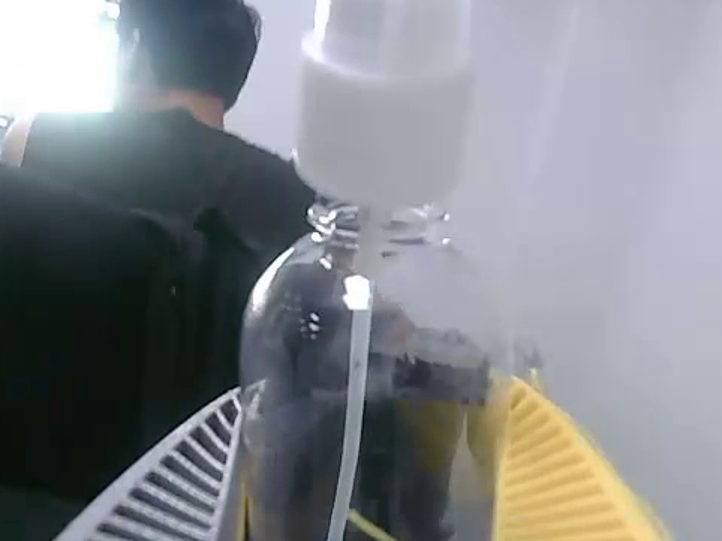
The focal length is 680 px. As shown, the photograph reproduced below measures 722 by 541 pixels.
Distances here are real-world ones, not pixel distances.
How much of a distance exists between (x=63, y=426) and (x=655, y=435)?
3.052ft

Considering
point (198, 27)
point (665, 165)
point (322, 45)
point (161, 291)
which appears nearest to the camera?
point (322, 45)

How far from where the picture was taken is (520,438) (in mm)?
112

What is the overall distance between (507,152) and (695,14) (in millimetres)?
476

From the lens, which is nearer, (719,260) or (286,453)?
(286,453)

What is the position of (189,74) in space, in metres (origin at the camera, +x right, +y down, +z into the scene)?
(-0.219, -0.251, 0.877)

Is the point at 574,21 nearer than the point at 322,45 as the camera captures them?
No

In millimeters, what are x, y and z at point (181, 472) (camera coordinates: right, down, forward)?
(-26, 29, 100)

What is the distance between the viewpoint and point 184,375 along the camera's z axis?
627mm

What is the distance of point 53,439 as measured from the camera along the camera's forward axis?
623 mm

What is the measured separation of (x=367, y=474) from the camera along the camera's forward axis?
99 millimetres

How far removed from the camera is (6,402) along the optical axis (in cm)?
62.2

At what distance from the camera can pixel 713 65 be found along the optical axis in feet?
3.785

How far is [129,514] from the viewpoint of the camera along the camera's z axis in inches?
3.60

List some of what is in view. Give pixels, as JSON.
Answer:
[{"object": "clear bottle", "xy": [357, 417]}, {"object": "seated person", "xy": [177, 146]}]

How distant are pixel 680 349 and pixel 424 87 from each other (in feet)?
3.812

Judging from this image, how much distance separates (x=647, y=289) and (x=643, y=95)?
382mm

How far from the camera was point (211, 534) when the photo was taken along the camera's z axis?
0.093 meters
